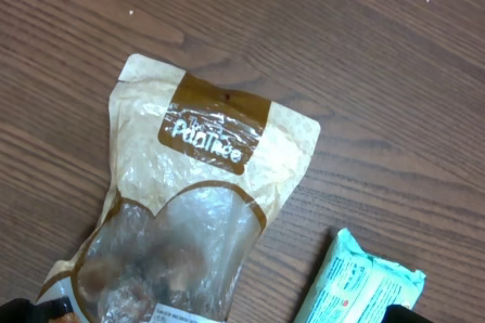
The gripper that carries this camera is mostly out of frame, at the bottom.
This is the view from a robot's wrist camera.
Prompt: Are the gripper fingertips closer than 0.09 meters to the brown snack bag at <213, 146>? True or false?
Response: False.

